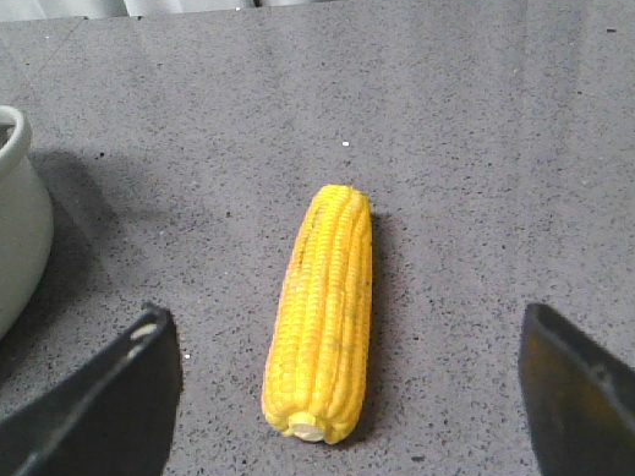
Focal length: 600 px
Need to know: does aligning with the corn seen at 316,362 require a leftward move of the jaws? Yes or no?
Yes
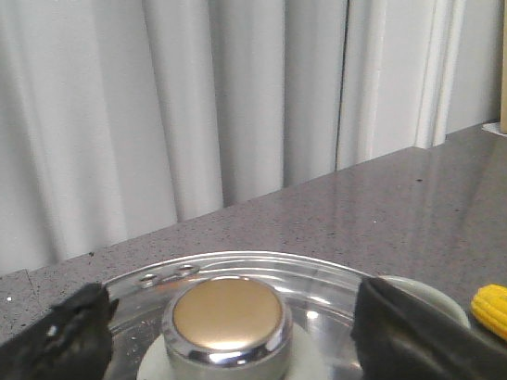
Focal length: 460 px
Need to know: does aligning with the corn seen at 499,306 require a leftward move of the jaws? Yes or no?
No
